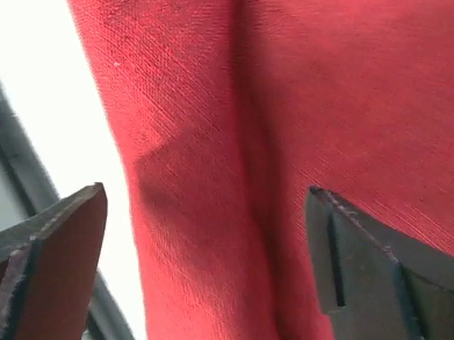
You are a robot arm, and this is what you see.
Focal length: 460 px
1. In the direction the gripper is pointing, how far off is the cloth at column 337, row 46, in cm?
3.6 centimetres.
